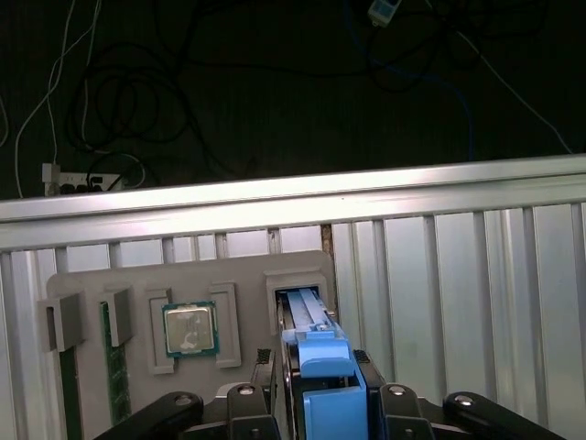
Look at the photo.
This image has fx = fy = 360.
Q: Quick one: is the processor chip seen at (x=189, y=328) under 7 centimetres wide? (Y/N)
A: Y.
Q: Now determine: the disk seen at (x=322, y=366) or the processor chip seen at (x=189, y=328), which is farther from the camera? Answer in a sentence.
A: Between the disk seen at (x=322, y=366) and the processor chip seen at (x=189, y=328), the more distant from the lens is the processor chip.
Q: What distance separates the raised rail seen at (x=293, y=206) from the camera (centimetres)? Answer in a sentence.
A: The z-distance from the camera to the raised rail seen at (x=293, y=206) is 27.4 centimetres.
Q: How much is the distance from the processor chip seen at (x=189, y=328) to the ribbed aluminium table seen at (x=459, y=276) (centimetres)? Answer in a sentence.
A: Measured in 3D, the distance from the processor chip seen at (x=189, y=328) to the ribbed aluminium table seen at (x=459, y=276) is 20.5 centimetres.
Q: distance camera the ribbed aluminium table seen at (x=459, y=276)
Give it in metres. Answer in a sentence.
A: From the viewpoint of this photo, the ribbed aluminium table seen at (x=459, y=276) is 0.279 metres away.
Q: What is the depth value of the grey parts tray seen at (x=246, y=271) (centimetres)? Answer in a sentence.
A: The estimated depth of the grey parts tray seen at (x=246, y=271) from the camera is 26.4 centimetres.
